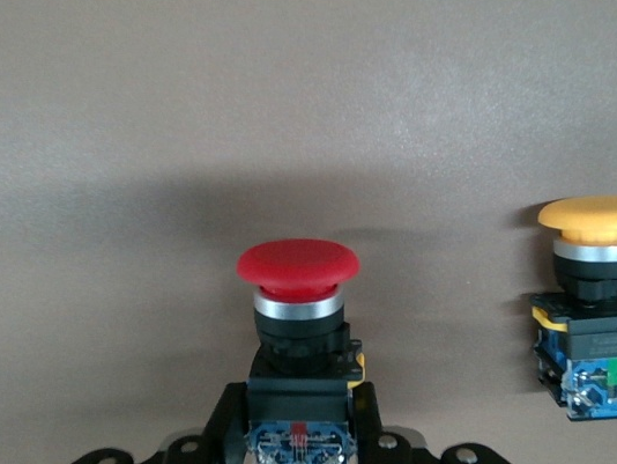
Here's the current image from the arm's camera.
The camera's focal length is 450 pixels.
(1) Which is nearer to us in this shot, pixel 450,194 or pixel 368,417?
Solution: pixel 368,417
(2) How far is the yellow-capped button at 602,300 from where the picture was taken? [millimetres] Digits only.
Solution: 146
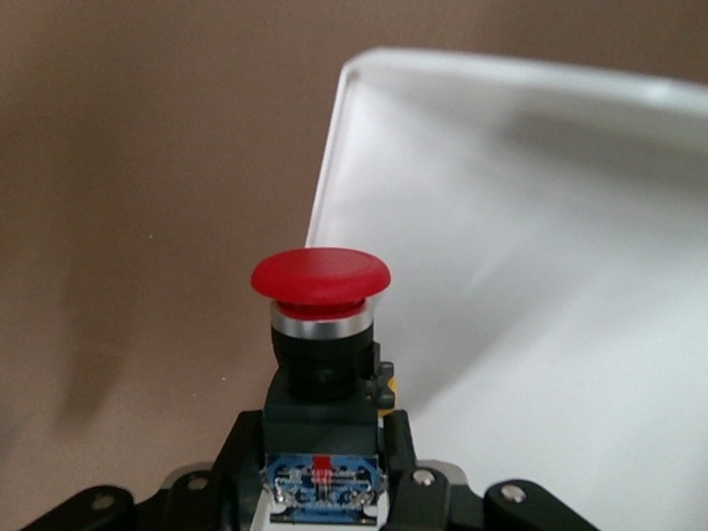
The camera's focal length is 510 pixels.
(3) Which is nearer to us in this shot, pixel 521,455 or the button at 321,329?
Solution: button at 321,329
(4) How far is pixel 175,481 from where the picture was taken? [millimetres] Digits only.
Solution: 119
